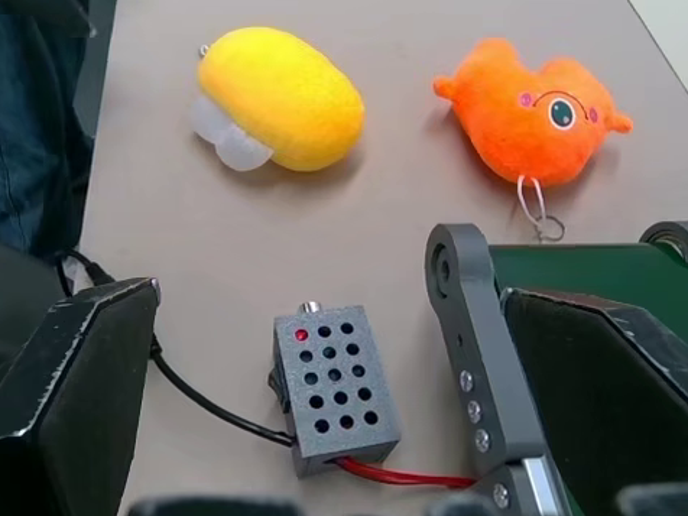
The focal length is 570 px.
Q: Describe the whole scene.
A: A pale tabletop holds a yellow plush toy with white parts and an orange one-eyed plush with a key ring. Nearer the camera is a grey box with rows of holes, with a black cable and red wires attached, beside a grey and green mechanical device. Dark gripper jaws frame the bottom of the view, and dark blue fabric shows at the left edge.
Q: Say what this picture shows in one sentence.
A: Two plush toys and a small grey box with round holes and wires sit on a pale table, seen past dark gripper jaws.
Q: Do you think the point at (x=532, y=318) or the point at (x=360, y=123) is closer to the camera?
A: The point at (x=532, y=318).
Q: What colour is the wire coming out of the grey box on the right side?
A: Red.
